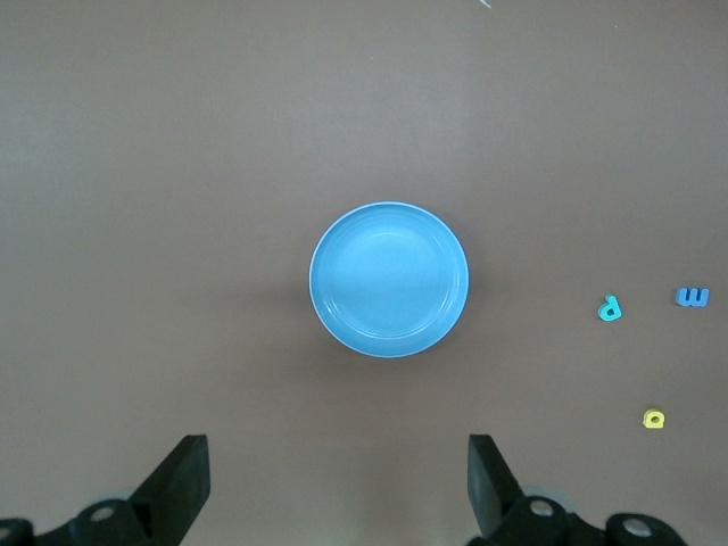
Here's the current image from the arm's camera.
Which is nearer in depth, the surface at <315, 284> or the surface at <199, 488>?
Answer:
Between the surface at <315, 284> and the surface at <199, 488>, the one closer to the camera is the surface at <199, 488>.
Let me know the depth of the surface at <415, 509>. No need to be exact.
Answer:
The camera is separated from the surface at <415, 509> by 631 millimetres.
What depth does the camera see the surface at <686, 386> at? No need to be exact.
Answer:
The camera is separated from the surface at <686, 386> by 590 millimetres.
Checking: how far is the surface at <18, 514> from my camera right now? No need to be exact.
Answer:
Seen from the camera, the surface at <18, 514> lies at a depth of 641 millimetres.
